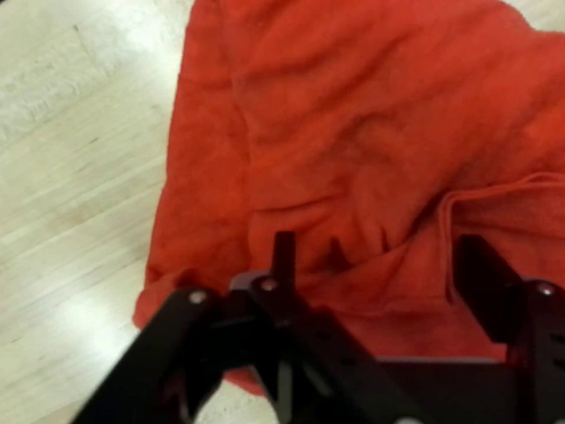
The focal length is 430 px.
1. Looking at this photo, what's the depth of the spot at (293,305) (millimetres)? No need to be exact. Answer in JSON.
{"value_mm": 110}
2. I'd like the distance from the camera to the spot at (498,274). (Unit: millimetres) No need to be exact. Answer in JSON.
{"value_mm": 134}
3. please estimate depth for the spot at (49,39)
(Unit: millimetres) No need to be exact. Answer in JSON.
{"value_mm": 195}
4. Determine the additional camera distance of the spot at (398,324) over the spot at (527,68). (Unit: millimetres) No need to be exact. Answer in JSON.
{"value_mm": 32}
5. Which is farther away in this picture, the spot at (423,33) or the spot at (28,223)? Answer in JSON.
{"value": "spot at (28,223)"}
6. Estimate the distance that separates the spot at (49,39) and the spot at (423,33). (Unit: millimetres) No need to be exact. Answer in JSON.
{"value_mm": 160}
